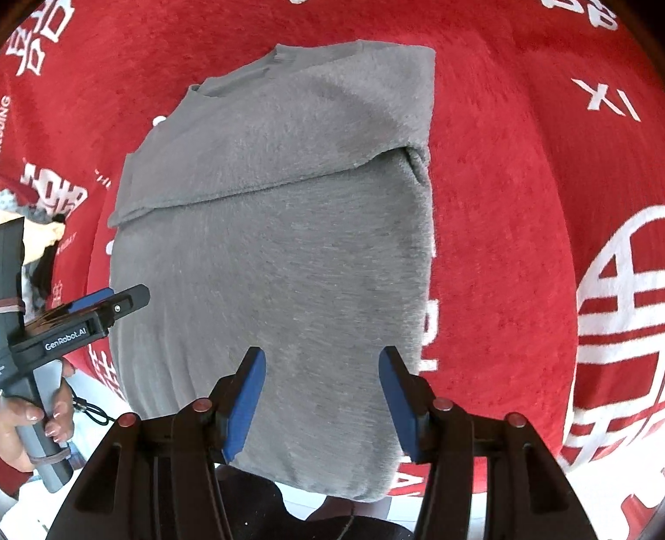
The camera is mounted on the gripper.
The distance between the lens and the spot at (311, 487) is 16 centimeters.
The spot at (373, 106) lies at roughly 18 centimeters from the camera.
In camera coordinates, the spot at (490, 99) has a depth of 17 centimeters.
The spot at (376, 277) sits 16 centimeters from the camera.
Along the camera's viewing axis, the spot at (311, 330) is 16 centimeters out.
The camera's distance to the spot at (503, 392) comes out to 16 centimeters.
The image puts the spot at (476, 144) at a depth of 18 centimeters.
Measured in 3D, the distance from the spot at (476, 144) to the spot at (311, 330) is 20 centimeters.
